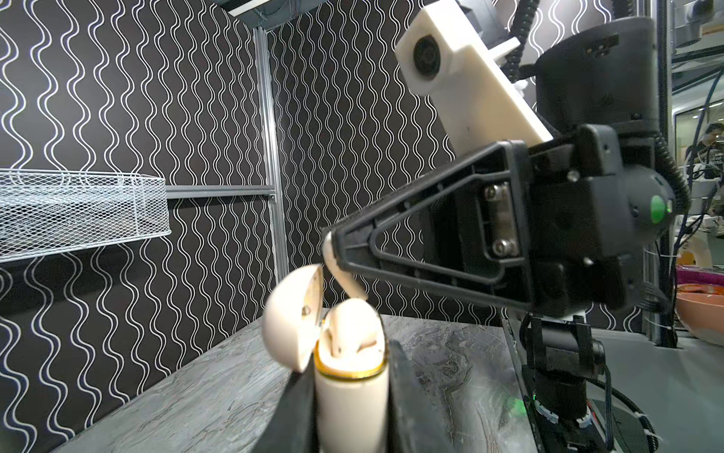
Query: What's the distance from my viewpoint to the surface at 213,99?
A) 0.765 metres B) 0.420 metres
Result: A)
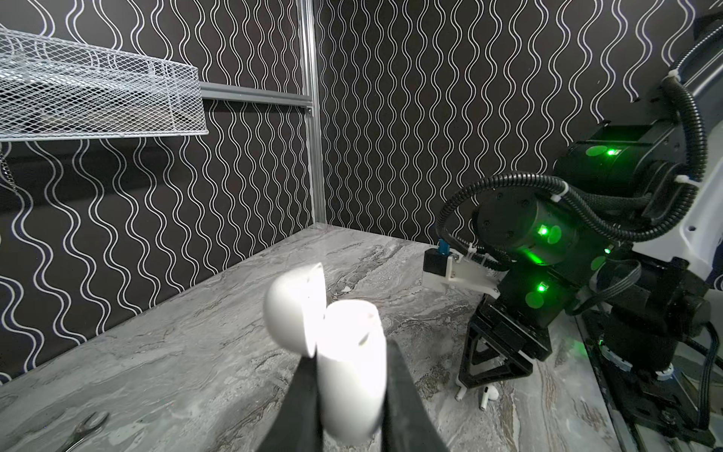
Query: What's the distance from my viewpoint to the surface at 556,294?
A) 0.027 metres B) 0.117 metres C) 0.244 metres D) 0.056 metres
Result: C)
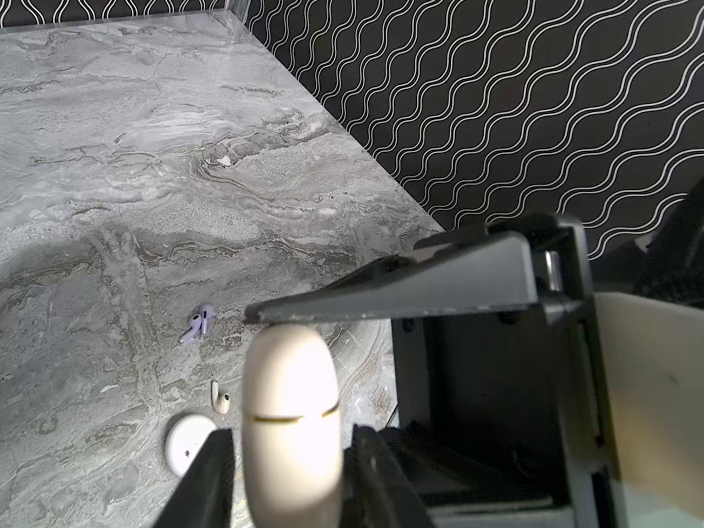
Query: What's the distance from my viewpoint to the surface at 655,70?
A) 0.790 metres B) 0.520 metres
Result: B)
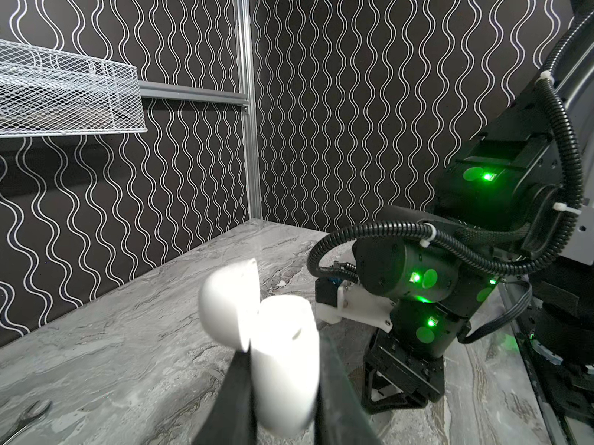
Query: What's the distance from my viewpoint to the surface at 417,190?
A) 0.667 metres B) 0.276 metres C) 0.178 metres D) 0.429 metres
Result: A)
